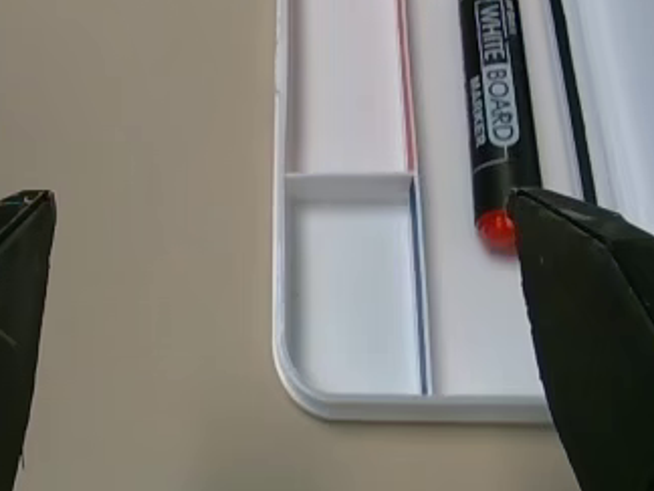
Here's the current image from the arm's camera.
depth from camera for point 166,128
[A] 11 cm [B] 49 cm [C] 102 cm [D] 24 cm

[D]

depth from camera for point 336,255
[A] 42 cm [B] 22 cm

[B]

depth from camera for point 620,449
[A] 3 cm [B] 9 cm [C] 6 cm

[B]

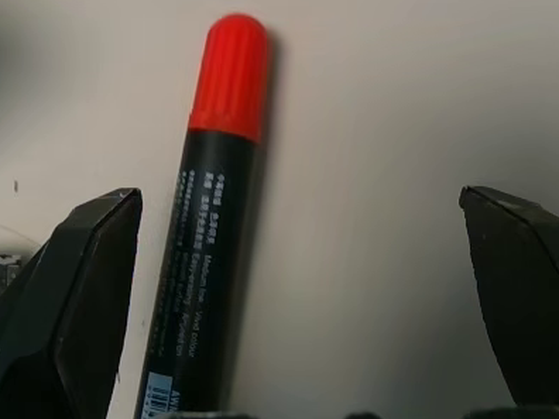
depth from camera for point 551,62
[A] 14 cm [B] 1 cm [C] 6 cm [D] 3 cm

[A]

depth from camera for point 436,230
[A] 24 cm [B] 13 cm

[B]

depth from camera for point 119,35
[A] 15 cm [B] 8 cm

[A]

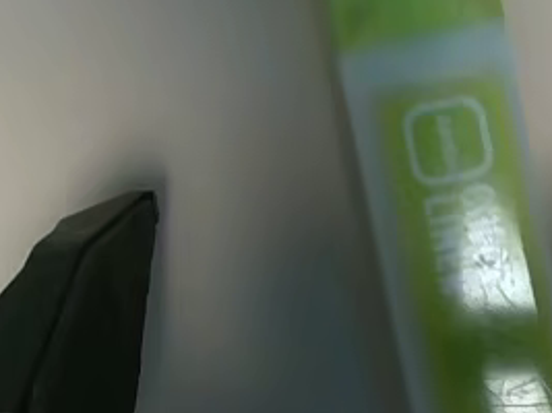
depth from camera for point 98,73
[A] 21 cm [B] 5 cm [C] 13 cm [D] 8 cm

[C]

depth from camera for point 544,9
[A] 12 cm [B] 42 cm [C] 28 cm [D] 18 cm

[A]

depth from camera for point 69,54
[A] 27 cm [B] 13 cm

[B]

